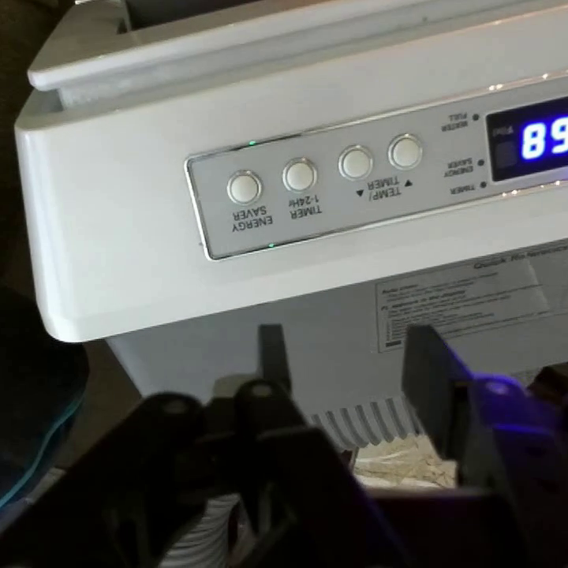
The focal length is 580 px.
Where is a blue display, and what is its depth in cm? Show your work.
Location: (536, 128)
Edges: (527, 106), (541, 171)
Apparent span = sqrt((541 - 527)**2 + (171 - 106)**2) = 66 px
True span ~ 3.0 cm
Distance = focal length * true span / apparent span = 580 * 3.0 / 66 = 26.4 cm
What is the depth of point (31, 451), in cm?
35.5
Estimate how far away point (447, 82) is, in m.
0.25
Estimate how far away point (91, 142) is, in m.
0.26
